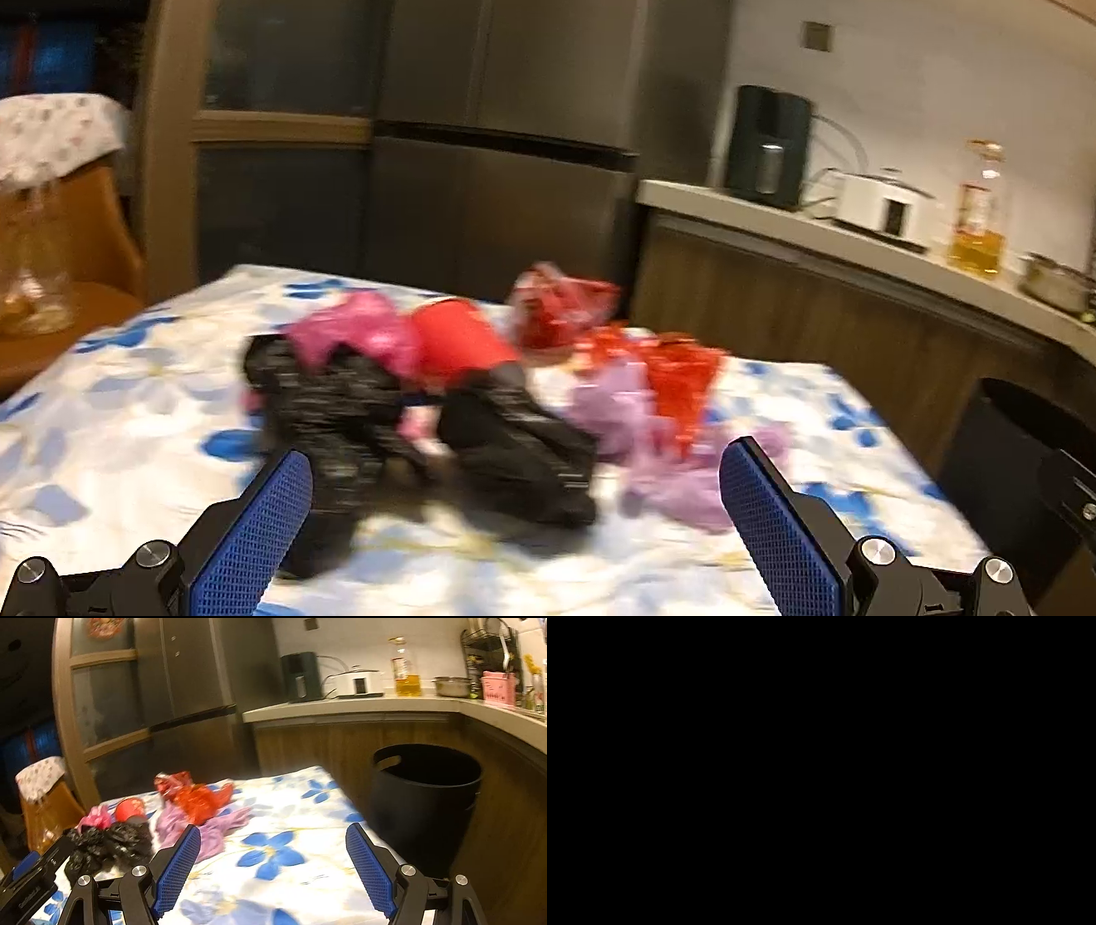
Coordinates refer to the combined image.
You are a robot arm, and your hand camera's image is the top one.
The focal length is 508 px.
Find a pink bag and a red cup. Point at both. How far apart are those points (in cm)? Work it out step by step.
Pink bag: at (357, 337), depth ≈ 28.4 cm
Red cup: at (453, 337), depth ≈ 33.2 cm
Difference across the image ≈ 5.1 cm
Depth difference = 33.2 − 28.4 = 4.8 cm
Distance = √(difference across the image² + depth difference²) = √(5.1² + 4.8²) = 7.0 cm
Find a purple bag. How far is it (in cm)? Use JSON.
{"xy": [654, 479], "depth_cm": 26.5}
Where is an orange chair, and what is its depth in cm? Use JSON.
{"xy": [108, 225], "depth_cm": 85.2}
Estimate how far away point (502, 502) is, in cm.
24.5
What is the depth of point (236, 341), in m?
0.36
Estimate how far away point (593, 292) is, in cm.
44.9
